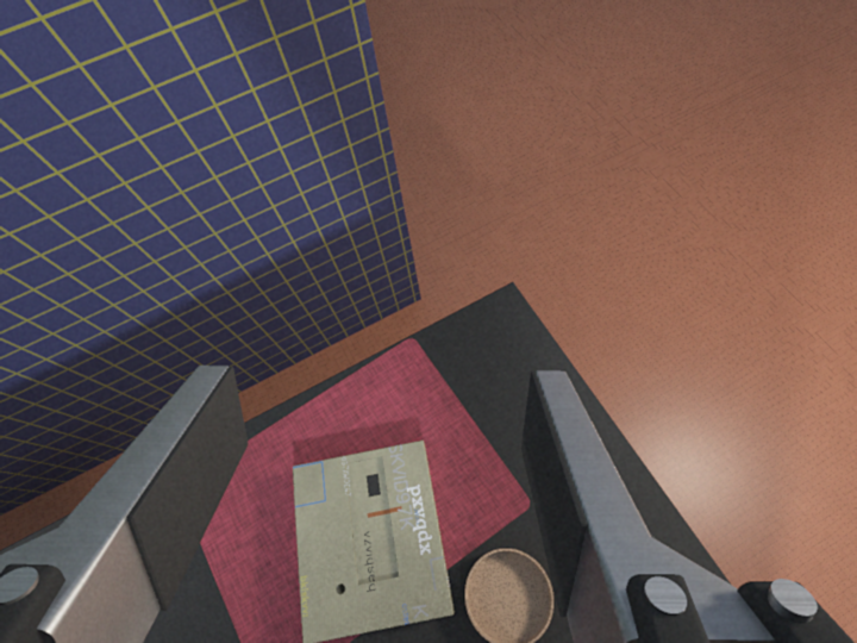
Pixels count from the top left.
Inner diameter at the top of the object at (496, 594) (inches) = 3 inches
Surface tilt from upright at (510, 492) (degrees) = 90°
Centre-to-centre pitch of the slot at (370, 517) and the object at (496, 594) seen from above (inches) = 5 inches
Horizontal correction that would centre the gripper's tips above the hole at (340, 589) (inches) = 4 inches
